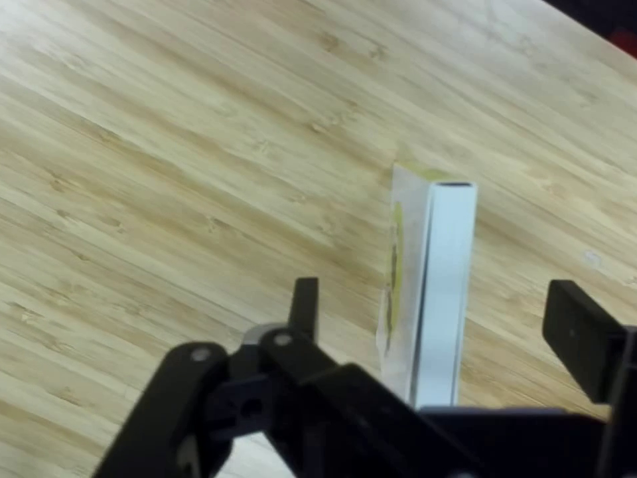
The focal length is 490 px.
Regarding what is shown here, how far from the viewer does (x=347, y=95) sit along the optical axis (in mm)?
224

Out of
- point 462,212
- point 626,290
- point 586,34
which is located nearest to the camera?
point 462,212

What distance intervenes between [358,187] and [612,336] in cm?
13.4

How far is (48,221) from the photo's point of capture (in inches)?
9.60

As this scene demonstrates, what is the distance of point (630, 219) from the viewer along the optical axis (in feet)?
0.75

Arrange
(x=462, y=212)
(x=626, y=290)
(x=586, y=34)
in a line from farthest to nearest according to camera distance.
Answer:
(x=626, y=290) → (x=586, y=34) → (x=462, y=212)

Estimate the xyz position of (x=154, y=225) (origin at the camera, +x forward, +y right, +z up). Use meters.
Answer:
(0.242, -0.079, 0.007)

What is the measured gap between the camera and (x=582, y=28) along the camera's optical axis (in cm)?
21.2

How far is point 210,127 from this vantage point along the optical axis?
0.756ft

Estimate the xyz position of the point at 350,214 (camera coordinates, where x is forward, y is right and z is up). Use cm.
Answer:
(23.6, 1.6, 1.2)

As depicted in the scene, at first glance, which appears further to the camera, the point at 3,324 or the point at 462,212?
the point at 3,324

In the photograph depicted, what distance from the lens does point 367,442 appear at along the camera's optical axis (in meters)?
0.08

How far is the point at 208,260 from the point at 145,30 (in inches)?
4.27

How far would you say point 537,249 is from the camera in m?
0.23

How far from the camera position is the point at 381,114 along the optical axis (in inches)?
8.86

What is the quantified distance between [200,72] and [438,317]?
0.522ft

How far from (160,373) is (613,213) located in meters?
0.22

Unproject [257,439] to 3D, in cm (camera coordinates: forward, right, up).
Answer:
(26.4, -3.3, -10.8)

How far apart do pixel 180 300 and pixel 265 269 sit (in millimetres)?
46

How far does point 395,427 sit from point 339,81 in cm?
17.5

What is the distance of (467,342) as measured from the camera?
247 mm

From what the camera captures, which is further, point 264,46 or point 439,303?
point 264,46

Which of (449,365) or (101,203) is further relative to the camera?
(101,203)
